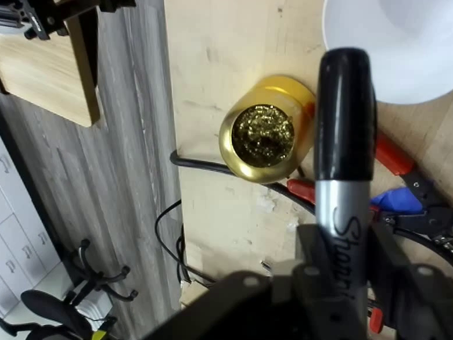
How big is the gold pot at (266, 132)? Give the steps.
Real size ≈ 8.5 cm
Edge pixels: (237, 175), (301, 83)
Size in pixels = √((301 − 237)² + (175 − 83)²) = 112 px
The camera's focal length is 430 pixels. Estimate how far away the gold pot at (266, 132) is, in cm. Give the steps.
Distance = focal length × real size / size in pixels = 430 × 8.5 / 112 = 32.6 cm
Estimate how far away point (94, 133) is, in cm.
236.0
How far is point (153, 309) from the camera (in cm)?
388.5
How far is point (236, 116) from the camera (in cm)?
30.4
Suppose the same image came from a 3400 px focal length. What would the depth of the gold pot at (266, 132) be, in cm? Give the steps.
Distance = focal length × real size / size in pixels = 3400 × 8.5 / 112 = 258.0 cm
